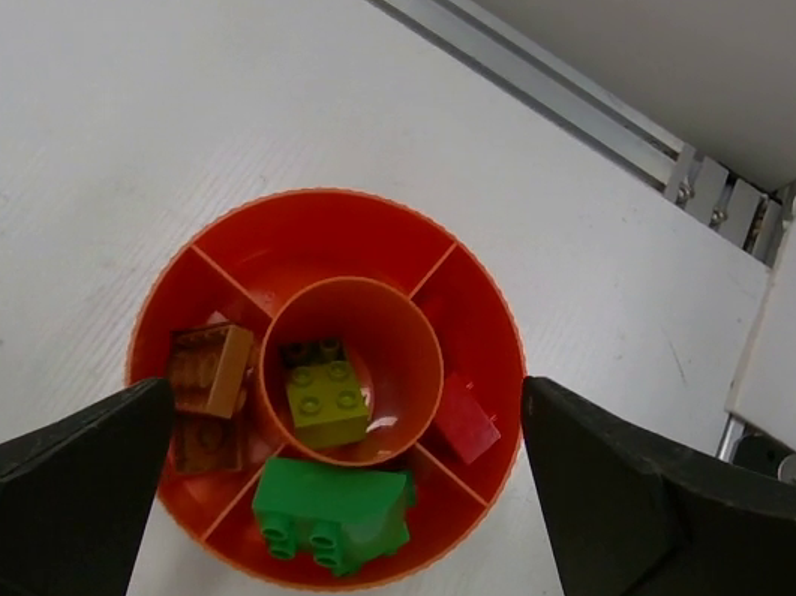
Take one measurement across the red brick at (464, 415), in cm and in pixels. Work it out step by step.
True size ≈ 1.9 cm
Edges: (441, 433), (479, 404)
Size in pixels = √((479 − 441)² + (433 − 404)²) = 48 px
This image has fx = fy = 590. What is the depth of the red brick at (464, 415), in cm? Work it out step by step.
Distance = focal length × true size ÷ size in pixels = 590 × 1.9 ÷ 48 = 23.4 cm
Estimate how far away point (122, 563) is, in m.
0.122
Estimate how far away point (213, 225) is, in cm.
21.3
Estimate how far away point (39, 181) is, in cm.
29.5
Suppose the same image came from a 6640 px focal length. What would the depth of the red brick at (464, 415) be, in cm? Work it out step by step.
Distance = focal length × true size ÷ size in pixels = 6640 × 1.9 ÷ 48 = 262.8 cm
